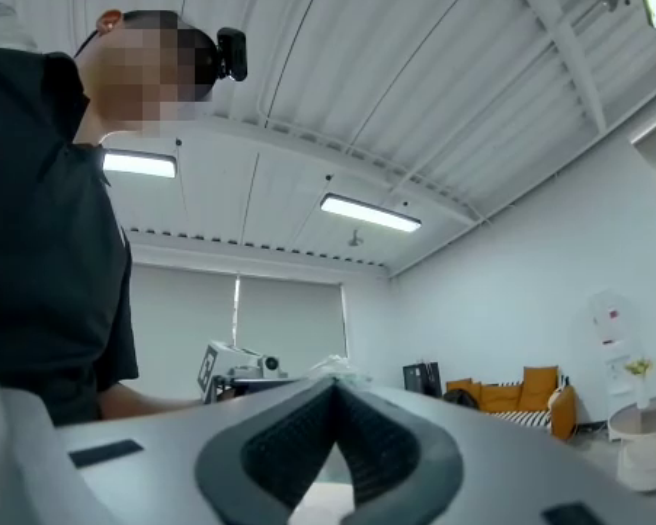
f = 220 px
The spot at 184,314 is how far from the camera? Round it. approximately 9 ft
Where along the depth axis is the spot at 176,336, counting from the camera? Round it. approximately 9 ft
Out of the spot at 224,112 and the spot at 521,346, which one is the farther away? the spot at 521,346
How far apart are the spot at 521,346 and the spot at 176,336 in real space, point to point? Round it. approximately 14 ft
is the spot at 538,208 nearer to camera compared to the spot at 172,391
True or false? true
